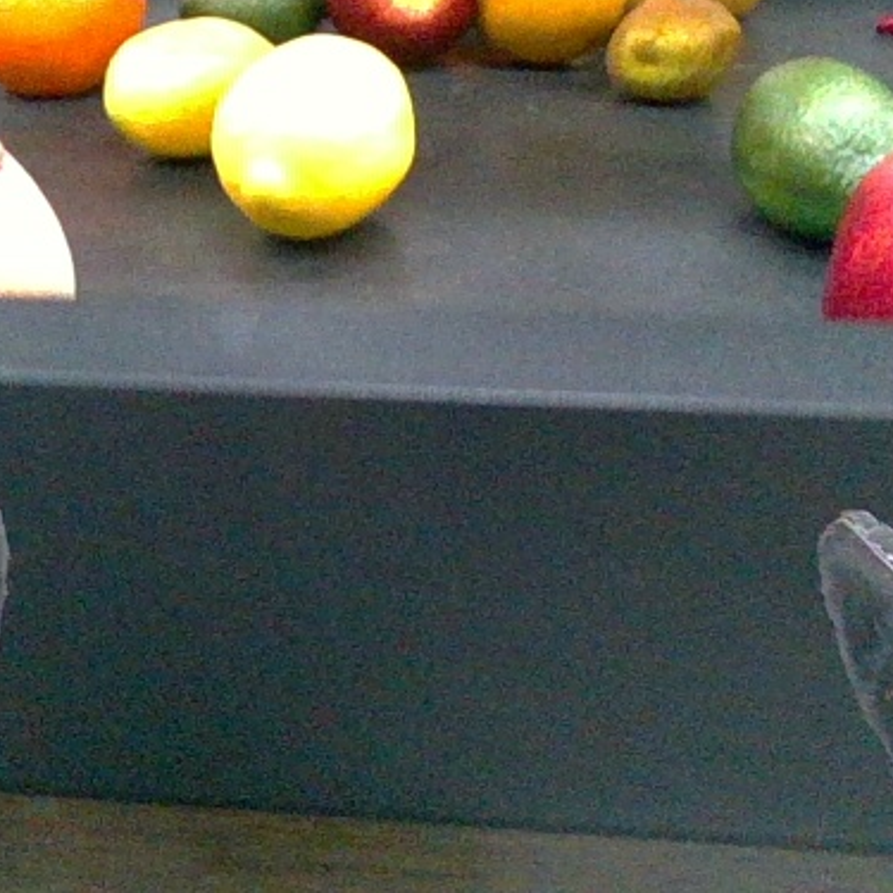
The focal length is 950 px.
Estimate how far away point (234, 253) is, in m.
0.339
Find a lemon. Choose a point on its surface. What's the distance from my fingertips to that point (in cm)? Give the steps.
Where the fingertips would meet: at (403, 546), depth ≈ 10.0 cm
Lemon: at (313, 129), depth ≈ 32.2 cm
Ahead = object depth - fingertip depth = 32.2 - 10.0 = 22.2 cm
Right of the fingertips ≈ -1.3 cm
Down from the fingertips ≈ -9.1 cm
Total distance = √(ahead² + right² + down²) = √(22.2² + (-1.3)² + (-9.1)²) = 24.0 cm
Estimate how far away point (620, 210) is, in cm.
37.3
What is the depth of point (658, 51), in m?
0.470
